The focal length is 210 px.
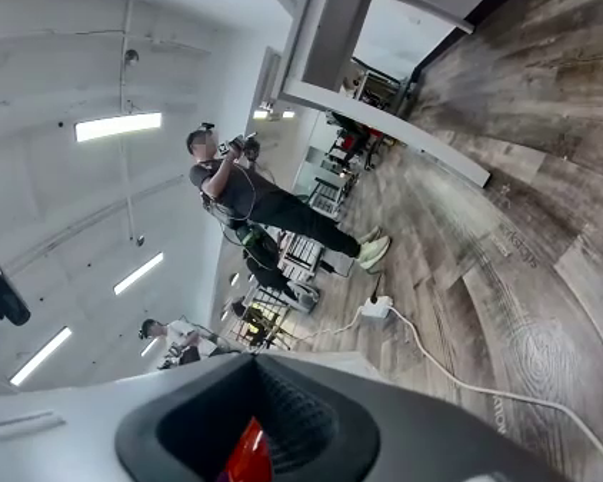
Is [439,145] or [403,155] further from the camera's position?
[403,155]

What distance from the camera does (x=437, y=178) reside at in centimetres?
99.3

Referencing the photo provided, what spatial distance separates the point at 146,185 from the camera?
312.5cm

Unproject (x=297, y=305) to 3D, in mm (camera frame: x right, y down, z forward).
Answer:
(-28, 751, 2488)

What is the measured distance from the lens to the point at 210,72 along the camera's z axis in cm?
283.1

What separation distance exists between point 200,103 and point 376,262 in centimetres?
377.9

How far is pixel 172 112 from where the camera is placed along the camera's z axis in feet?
9.121

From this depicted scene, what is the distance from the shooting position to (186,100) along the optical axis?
293.1 centimetres

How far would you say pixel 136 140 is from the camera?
244.0 cm

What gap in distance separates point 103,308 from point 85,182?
290.9cm

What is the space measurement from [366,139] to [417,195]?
8.099 ft

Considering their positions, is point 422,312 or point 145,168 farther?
point 145,168

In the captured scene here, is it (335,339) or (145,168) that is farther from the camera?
(145,168)

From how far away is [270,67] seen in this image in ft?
9.846

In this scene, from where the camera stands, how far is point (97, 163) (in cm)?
203.7

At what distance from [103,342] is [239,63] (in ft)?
21.470

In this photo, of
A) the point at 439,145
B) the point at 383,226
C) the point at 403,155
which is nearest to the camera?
the point at 439,145

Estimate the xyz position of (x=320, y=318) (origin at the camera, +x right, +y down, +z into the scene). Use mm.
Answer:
(190, 701, 1936)

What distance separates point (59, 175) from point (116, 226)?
1.561 meters

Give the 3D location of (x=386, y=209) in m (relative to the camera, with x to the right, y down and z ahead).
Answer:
(0.660, -0.242, 1.672)

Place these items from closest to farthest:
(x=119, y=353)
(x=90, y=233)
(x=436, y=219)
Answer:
(x=436, y=219) → (x=90, y=233) → (x=119, y=353)

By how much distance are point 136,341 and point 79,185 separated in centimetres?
454.7

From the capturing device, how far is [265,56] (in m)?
2.640
